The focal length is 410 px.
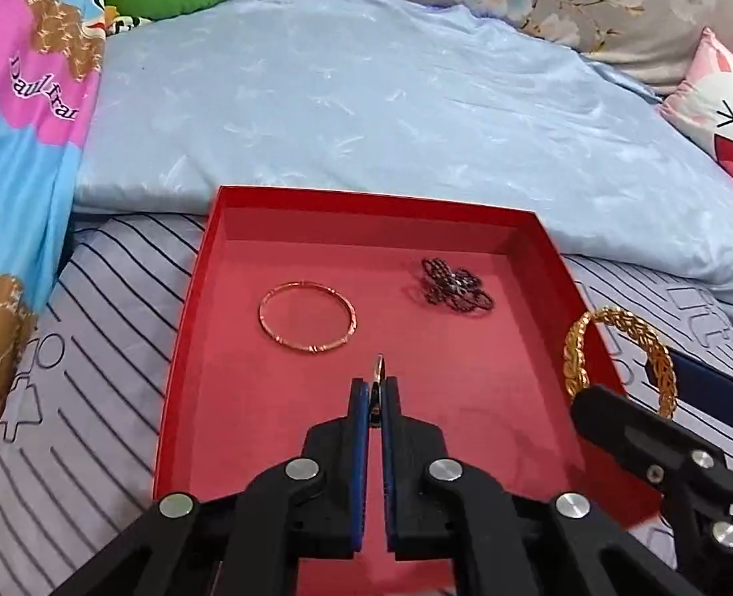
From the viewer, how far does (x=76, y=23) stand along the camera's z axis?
0.325m

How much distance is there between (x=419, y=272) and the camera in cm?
30.1

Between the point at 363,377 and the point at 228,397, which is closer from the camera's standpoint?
the point at 228,397

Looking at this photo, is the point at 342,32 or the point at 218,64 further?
the point at 342,32

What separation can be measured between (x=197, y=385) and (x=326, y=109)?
0.964ft

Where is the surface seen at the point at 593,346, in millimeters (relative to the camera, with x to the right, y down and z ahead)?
(142, 31, 227)

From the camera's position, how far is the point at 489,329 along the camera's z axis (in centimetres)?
27.7

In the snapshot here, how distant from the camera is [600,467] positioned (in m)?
0.205

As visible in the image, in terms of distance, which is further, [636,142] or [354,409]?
[636,142]

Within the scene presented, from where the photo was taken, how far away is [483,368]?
255 mm

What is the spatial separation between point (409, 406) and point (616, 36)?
1.140 m

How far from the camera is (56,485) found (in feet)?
0.510

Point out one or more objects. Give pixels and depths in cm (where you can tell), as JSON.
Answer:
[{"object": "striped bedsheet", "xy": [81, 437], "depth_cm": 17.8}, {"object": "red tray", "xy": [214, 330], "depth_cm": 24.0}, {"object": "thin rose-gold bangle", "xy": [307, 318]}, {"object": "pale blue quilt", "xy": [347, 90], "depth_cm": 41.6}, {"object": "dark beaded chain", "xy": [454, 287]}]

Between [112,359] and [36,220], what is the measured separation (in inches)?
5.36

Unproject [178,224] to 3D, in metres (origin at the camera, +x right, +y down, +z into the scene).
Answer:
(-0.147, -0.056, 0.292)

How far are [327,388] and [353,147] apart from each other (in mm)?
211

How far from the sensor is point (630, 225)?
0.352 meters

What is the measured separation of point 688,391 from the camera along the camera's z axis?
0.128 m
